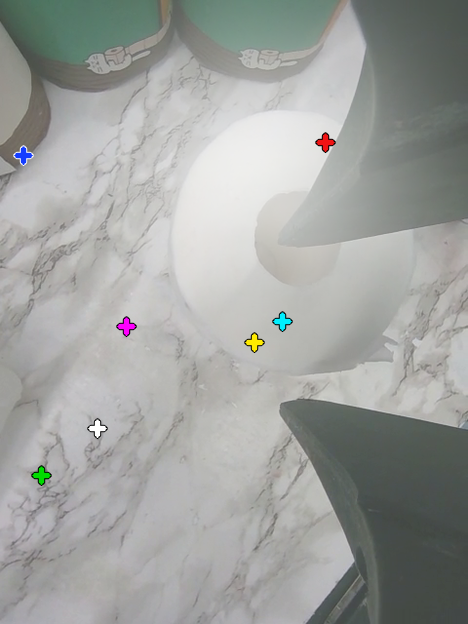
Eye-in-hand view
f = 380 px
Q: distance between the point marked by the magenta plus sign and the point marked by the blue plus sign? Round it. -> It comes to 13 cm.
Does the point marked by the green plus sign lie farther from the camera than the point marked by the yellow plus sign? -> yes
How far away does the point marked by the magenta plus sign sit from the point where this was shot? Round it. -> Close to 26 cm.
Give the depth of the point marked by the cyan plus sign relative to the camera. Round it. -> I'd estimate 16 cm.
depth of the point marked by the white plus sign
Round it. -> Roughly 26 cm from the viewpoint.
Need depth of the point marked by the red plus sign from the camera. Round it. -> Roughly 16 cm.
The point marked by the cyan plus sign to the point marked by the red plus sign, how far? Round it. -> The distance is about 8 cm.
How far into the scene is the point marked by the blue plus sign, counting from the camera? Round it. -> Its depth is about 24 cm.
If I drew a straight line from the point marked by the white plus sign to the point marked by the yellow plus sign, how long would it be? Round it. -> About 16 cm, straight-line.
